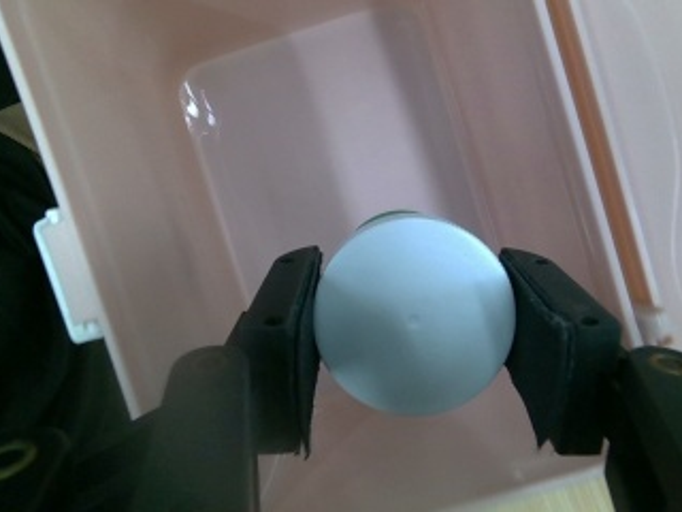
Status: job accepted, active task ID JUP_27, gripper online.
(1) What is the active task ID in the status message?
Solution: The active task ID is JUP_27.
(2) Is the spot at pixel <572, 387> or is the spot at pixel <371, 156> the farther one from the camera? Reply in plain English.
Solution: The spot at pixel <371, 156> lies farther out.
(3) Give the depth of the spot at pixel <642, 84> relative to the camera. (in millimeters) Reply in plain English.
Solution: Around 156 millimetres.
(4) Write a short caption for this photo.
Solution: Gripper holding a round white object over a box
(5) Would the point located at <412, 314> be more than 40 millimetres from the camera in this shot?
Solution: yes
(6) Depth reading at the bare pink box floor located at <269, 137> (millimeters)? Reply in plain English.
Solution: Depth: 264 millimetres.
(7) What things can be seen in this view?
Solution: There are two black gripper fingers, a round pale object held between them, and an open pinkish plastic box with a latch on its side.
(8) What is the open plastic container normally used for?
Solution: It is normally used for storing or carrying things.
